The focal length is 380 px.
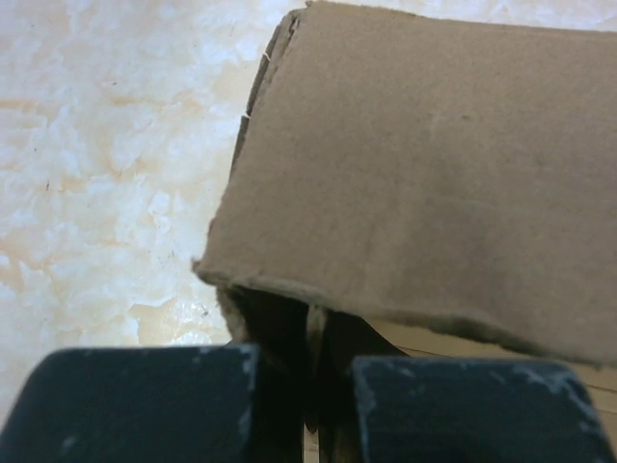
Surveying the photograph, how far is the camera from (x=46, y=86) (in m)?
0.295

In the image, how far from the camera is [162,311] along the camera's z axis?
0.235 meters

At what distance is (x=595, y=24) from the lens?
253 millimetres

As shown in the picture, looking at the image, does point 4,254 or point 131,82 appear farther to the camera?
point 131,82

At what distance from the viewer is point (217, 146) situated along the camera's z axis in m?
0.262

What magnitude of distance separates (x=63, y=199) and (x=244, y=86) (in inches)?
6.00

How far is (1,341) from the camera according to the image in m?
0.242

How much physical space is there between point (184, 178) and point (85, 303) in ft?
0.339

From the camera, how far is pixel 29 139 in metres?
0.283

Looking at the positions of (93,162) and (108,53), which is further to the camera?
(108,53)

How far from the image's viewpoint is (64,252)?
25.4 cm

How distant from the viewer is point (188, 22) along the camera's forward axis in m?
0.295

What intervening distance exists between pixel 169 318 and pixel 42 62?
0.242m

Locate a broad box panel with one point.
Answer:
(424, 174)

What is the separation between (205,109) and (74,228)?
0.123 meters

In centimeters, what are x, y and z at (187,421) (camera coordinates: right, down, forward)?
(-1.0, 1.5, 3.0)

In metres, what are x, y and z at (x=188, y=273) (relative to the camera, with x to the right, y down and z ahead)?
(-0.080, 0.026, 0.240)

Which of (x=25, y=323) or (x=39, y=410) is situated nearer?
(x=39, y=410)
